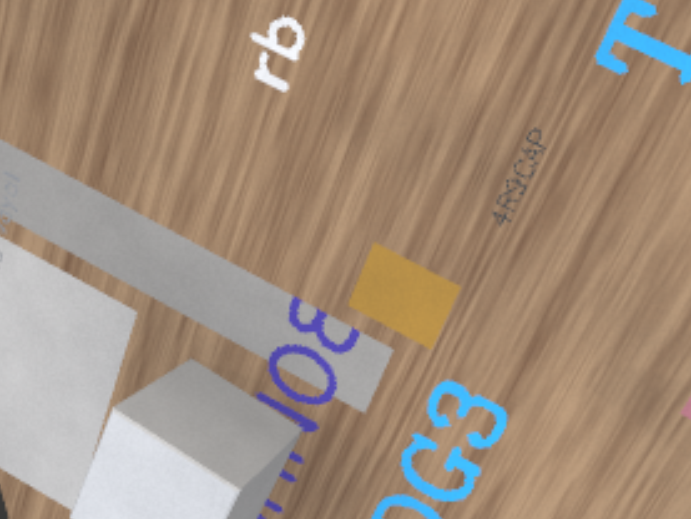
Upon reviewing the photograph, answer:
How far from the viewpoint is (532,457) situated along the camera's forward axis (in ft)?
0.606

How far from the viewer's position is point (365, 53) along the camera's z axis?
0.586ft

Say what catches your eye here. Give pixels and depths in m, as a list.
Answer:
- cube (183, 472): 0.180 m

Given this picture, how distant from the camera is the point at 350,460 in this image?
202 mm

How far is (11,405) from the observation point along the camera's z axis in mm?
236

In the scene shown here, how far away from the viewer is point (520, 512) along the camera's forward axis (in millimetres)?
189

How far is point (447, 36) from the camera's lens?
172 millimetres
